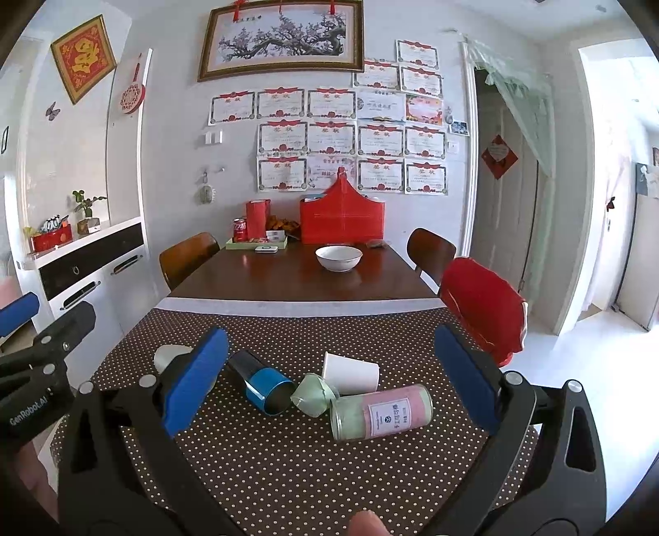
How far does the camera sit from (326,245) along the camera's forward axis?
49.59 inches

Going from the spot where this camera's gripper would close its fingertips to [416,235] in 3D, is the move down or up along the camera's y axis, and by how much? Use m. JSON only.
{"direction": "up", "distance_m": 0.142}

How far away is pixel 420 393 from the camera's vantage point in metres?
0.304

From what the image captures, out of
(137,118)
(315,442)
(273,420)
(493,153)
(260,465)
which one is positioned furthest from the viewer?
(493,153)

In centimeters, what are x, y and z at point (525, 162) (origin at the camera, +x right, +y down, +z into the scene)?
(171.1, -81.2, 163.4)

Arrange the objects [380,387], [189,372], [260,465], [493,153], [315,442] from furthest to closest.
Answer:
1. [493,153]
2. [380,387]
3. [315,442]
4. [260,465]
5. [189,372]

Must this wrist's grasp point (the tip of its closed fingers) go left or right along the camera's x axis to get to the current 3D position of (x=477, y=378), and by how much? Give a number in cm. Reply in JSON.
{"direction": "right", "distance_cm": 5.0}

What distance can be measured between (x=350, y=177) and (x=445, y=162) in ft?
1.996

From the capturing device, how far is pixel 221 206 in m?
1.405

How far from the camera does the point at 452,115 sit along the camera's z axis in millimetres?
1285

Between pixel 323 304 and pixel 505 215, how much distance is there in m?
2.164

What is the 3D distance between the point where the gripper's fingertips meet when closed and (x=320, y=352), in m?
0.400

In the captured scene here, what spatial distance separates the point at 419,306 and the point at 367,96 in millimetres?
1203

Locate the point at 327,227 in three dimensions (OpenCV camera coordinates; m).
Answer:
(-0.014, -0.135, 1.255)

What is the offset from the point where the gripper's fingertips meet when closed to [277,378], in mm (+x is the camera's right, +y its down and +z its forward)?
(-80, 147, 212)

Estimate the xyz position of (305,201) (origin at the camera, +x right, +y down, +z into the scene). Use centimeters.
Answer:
(-12.0, -26.4, 121.8)

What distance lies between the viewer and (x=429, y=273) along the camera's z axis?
1.082m

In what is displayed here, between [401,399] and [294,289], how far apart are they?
53.8cm

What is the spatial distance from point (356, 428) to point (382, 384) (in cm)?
14.8

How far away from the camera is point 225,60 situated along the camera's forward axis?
1.104 metres

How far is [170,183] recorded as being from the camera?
4.379ft

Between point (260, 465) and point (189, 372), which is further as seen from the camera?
point (260, 465)

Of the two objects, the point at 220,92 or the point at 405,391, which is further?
the point at 220,92

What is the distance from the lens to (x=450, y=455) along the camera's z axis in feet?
0.805

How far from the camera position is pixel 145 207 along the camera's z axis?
4.480 ft

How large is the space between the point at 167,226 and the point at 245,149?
28.63 inches
